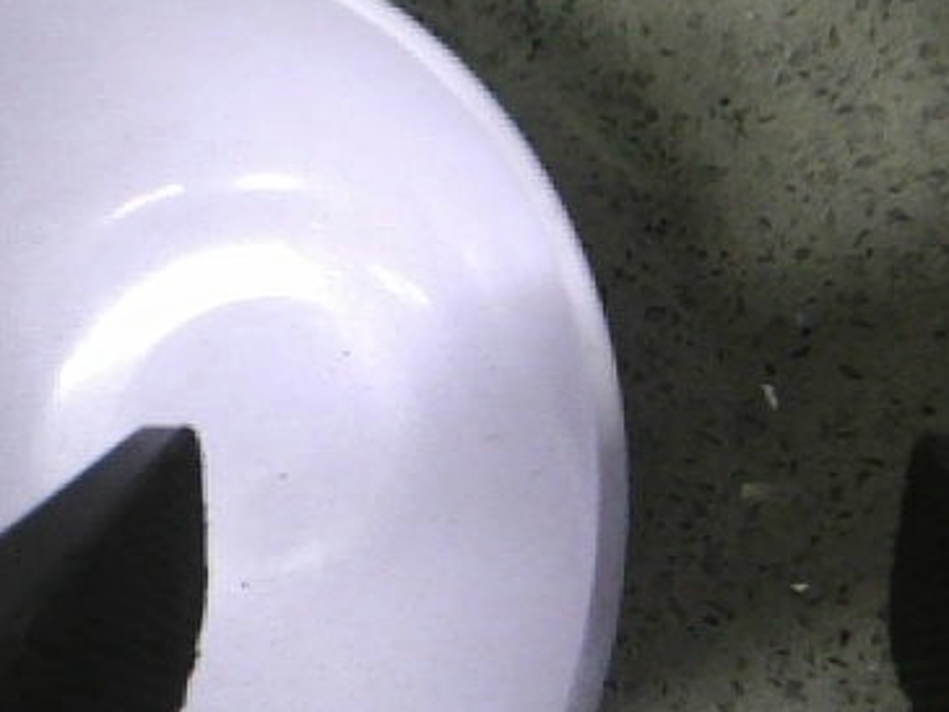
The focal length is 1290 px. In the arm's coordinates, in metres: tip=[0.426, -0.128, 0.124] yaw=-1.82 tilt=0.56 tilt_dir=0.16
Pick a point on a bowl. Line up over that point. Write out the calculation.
Bowl: pixel (102, 185)
Spot straight below the gripper: (594, 510)
Offset right in the image ≈ -0.082 m
Offset up in the image ≈ 0.041 m
Image right, in the arm's axes = (cos(yaw), sin(yaw)) = (cos(-1.82), sin(-1.82)) = (-0.247, -0.969)
Image up, in the arm's axes = (-sin(yaw), cos(yaw)) = (0.969, -0.247)
Move = offset right × image right + offset up × image up = -0.082 × (-0.247, -0.969) + 0.041 × (0.969, -0.247) = (0.060, 0.069) m
New position = tip + move = (0.426, -0.128) + (0.060, 0.069) = (0.486, -0.059) m
Distance to move = √(0.060² + 0.069²) = 0.091 m
Already lined up (within 0.02 m)? 0.091 ≥ 0.02, so no
